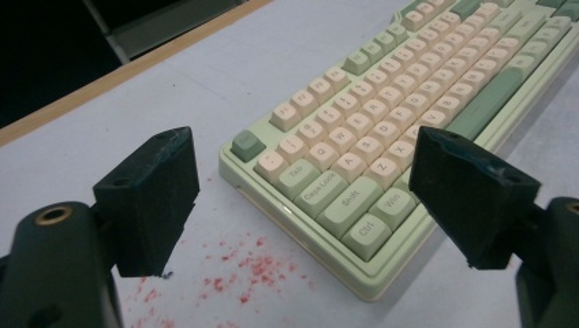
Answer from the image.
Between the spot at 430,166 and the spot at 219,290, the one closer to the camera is the spot at 430,166.
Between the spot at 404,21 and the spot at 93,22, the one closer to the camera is the spot at 404,21.
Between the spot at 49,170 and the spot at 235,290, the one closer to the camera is the spot at 235,290.
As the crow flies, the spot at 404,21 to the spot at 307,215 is 22.2 cm.
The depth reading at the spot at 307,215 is 17.6 cm.
